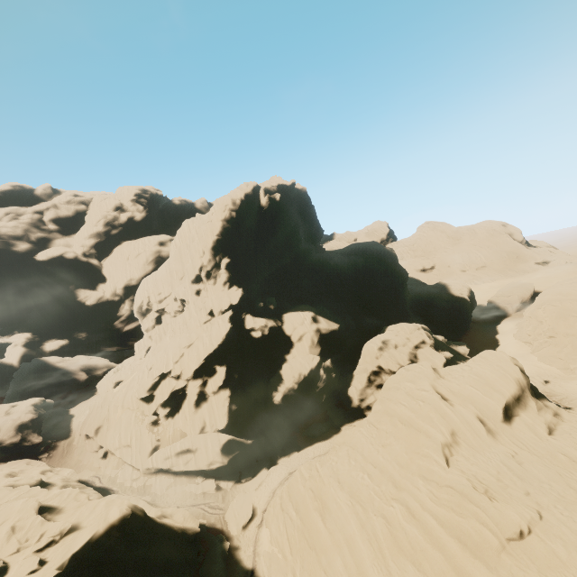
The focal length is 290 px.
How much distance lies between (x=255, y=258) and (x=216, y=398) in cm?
2527

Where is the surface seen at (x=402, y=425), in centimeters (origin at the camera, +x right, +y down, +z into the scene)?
(979, 1180, 2477)

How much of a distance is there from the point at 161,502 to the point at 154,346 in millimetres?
32579

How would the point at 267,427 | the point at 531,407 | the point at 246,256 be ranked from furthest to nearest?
the point at 246,256
the point at 267,427
the point at 531,407

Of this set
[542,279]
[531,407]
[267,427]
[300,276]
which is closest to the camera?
[531,407]

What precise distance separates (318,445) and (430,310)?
4297cm

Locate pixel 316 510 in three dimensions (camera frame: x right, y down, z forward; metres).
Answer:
(2.31, 18.07, 23.45)

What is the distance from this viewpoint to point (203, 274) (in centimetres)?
5231

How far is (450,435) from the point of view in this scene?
22.3 m

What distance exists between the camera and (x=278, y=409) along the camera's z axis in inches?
1683

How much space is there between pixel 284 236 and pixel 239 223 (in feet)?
32.2

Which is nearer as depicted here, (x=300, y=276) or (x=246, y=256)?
(x=246, y=256)

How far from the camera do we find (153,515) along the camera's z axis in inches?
1133

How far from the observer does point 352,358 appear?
52688 mm

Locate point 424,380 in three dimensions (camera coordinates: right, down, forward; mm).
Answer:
(12669, 8628, 26938)

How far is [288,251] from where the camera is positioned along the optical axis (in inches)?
2308

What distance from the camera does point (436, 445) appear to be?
21188 millimetres

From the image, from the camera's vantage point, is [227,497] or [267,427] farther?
[267,427]

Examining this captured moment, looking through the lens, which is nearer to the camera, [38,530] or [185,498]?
[38,530]

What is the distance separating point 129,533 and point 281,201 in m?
49.1

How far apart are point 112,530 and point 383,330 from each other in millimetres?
45535

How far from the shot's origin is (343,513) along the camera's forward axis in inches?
825

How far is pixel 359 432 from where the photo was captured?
27.3m
